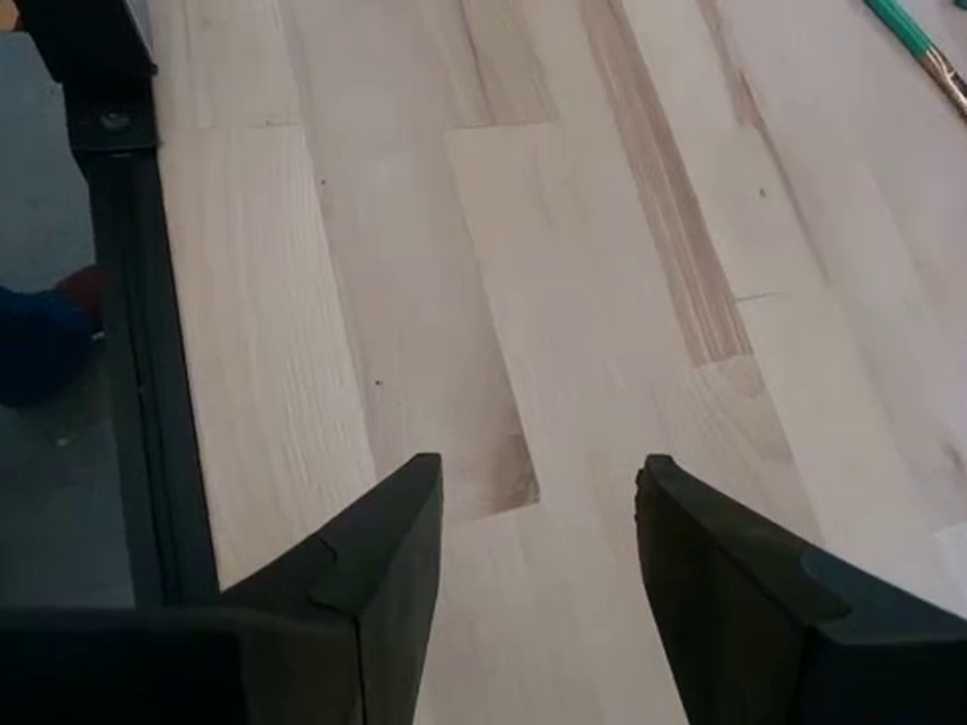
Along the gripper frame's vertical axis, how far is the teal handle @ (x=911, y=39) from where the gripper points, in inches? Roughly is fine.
up by 4 inches

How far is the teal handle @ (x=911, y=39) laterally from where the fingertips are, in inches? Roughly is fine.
right by 8 inches

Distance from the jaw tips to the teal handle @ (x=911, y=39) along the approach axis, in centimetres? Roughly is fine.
about 25 centimetres

